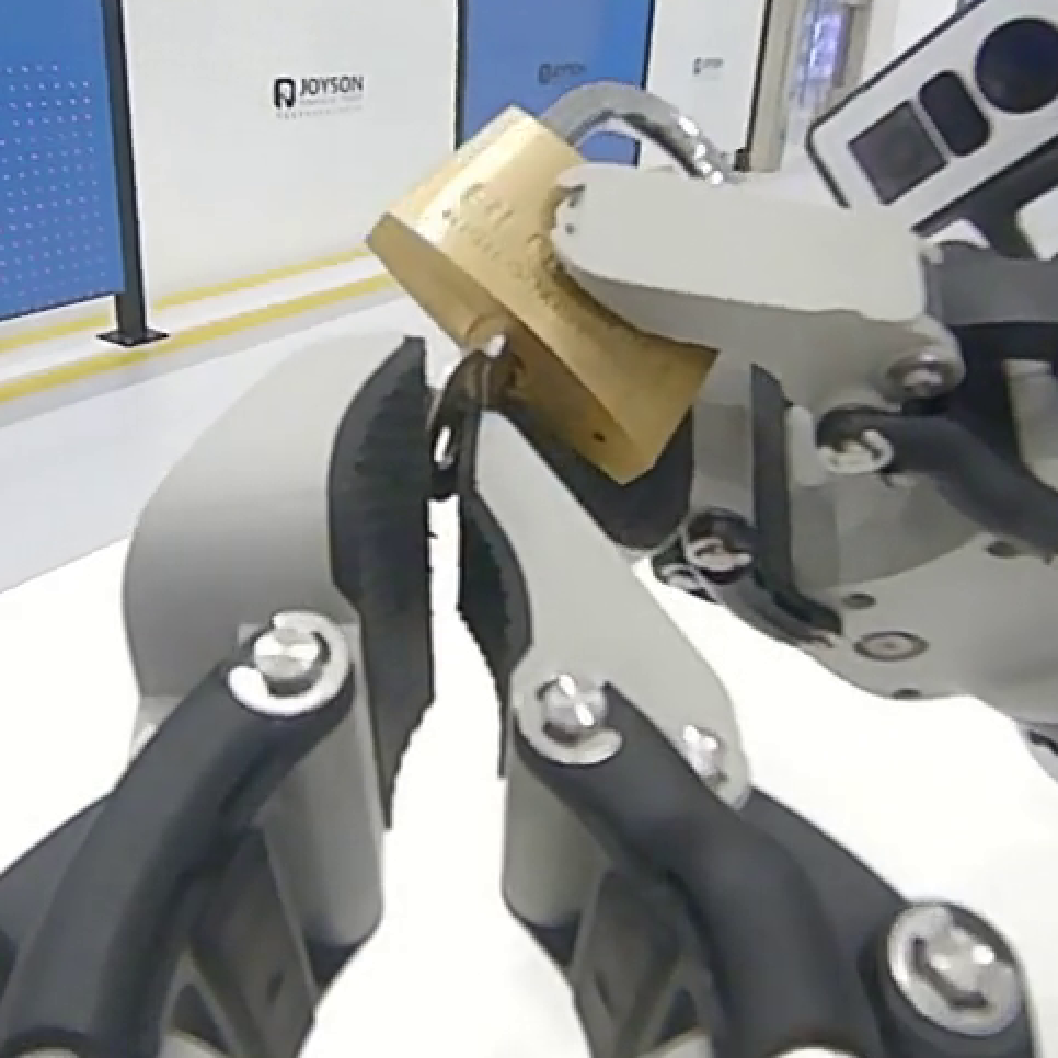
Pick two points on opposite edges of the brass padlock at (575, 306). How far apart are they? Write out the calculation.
Physical size ≈ 4.3 cm
Edge pixels: (438, 166), (682, 415)
Apparent size = √((682 - 438)² + (415 - 166)²) = 349 px
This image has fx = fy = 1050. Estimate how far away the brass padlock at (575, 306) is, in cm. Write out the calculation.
Distance = focal length × physical size / apparent size = 1050 × 4.3 / 349 = 12.9 cm
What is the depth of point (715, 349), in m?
0.138
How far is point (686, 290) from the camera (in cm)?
12.5
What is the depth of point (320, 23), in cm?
313.6
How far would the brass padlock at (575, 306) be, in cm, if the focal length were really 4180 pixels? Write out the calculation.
Distance = focal length × physical size / apparent size = 4180 × 4.3 / 349 = 51.5 cm
